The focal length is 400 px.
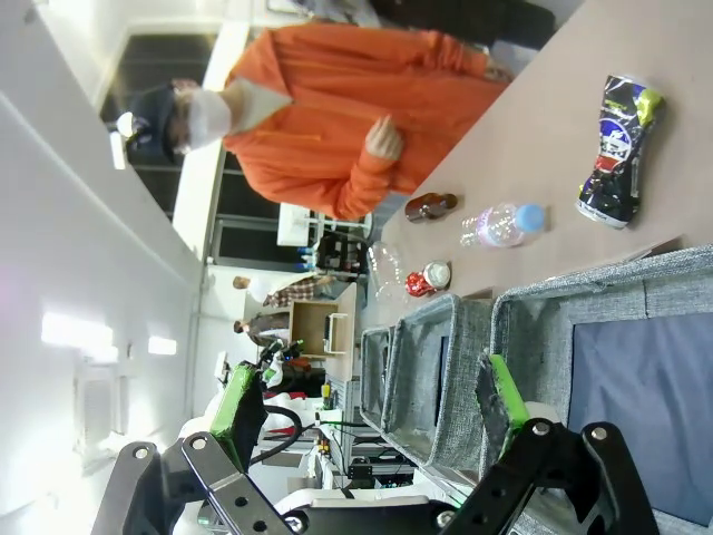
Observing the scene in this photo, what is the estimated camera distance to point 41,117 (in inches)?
63.41

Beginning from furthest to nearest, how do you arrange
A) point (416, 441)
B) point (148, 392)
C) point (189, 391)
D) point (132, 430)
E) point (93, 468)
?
point (189, 391) > point (148, 392) > point (132, 430) > point (93, 468) > point (416, 441)

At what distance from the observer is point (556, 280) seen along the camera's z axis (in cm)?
31.1

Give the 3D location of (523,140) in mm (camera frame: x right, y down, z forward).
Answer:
(226, -183, 504)

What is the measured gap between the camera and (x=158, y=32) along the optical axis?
4.279m

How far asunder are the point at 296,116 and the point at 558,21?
1312 millimetres

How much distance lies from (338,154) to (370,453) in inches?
73.12

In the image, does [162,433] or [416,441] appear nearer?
[416,441]

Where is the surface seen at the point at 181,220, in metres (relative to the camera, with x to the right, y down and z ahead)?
(-2.297, -0.718, 4.951)

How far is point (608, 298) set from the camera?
0.323 metres

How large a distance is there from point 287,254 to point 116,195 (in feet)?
9.708

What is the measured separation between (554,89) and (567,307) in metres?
0.268

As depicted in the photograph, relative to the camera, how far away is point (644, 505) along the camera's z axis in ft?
0.202

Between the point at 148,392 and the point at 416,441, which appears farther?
the point at 148,392

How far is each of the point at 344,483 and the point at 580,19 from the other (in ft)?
7.517

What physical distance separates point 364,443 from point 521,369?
79.83 inches

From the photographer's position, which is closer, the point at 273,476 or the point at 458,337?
the point at 458,337

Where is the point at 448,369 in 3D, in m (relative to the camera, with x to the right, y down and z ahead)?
(0.105, 0.109, 0.454)

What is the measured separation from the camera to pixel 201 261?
5126mm

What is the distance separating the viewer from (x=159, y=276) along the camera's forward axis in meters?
3.884

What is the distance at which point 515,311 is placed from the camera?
1.294 ft

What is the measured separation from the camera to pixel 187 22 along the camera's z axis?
4422mm

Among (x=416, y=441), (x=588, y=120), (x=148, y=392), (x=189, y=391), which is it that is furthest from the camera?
(x=189, y=391)
